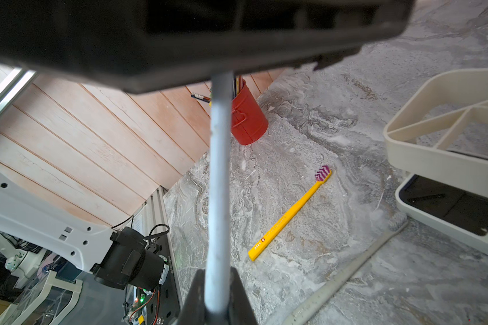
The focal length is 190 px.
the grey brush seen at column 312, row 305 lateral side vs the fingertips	right
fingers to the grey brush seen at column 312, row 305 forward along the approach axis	7 cm
